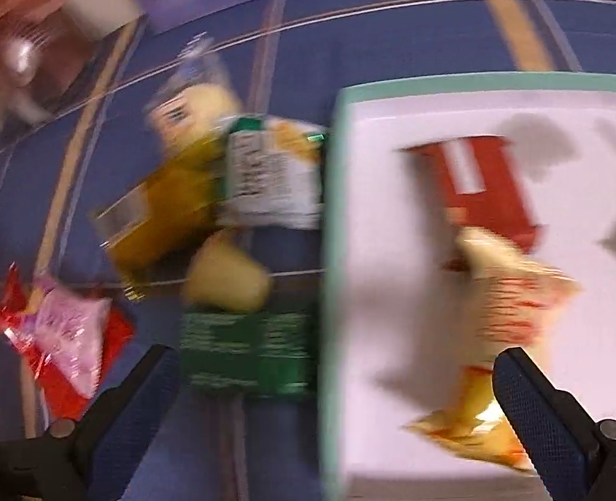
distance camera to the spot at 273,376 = 170 millimetres
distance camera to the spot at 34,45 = 263 millimetres
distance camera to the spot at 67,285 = 271 millimetres
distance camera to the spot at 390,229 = 196 millimetres
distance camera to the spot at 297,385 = 168 millimetres
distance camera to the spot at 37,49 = 267 millimetres
